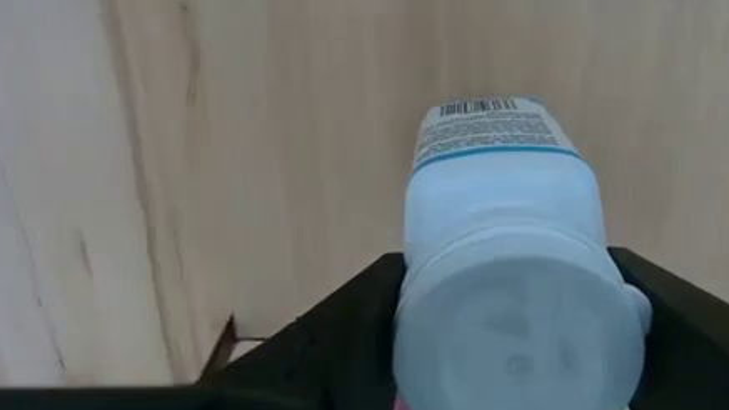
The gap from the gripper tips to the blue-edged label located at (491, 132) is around 2.9 centimeters.
